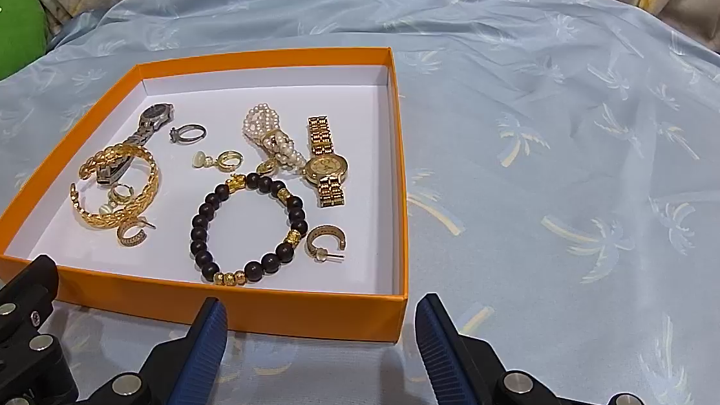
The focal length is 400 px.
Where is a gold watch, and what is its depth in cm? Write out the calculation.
Position in the image: (327, 170)
Opposite edges: (309, 160), (347, 163)
Apparent size = sqrt((347 - 309)^2 + (163 - 160)^2) = 38 px
True size ≈ 2.1 cm
Distance = focal length * true size / apparent size = 400 * 2.1 / 38 = 22.1 cm
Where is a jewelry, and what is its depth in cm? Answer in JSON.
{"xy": [252, 272], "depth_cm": 16.7}
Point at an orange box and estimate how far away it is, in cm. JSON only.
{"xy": [356, 298], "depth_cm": 12.5}
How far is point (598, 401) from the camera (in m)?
0.109
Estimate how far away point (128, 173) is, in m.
0.237
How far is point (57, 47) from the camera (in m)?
0.518
